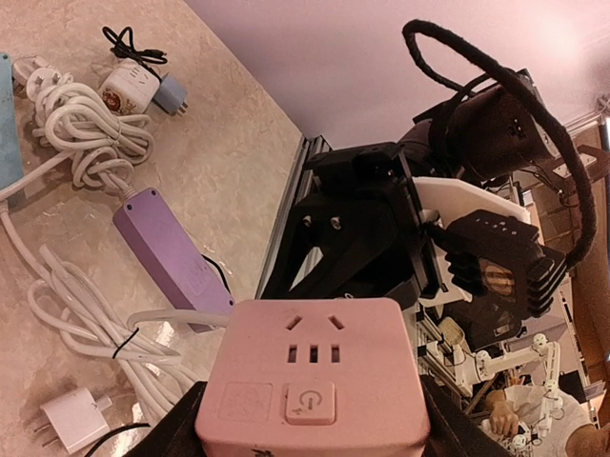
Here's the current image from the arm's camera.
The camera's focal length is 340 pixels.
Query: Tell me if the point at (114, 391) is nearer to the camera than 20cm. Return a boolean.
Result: False
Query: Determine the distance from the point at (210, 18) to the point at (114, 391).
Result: 71.5cm
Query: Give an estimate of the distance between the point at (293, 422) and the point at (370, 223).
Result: 11.0cm
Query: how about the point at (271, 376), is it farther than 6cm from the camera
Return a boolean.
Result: True
